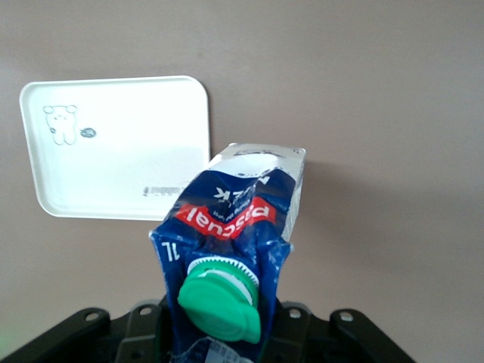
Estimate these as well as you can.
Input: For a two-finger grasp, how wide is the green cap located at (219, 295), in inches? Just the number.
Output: 1.2
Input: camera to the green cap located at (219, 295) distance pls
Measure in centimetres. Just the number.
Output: 10.7
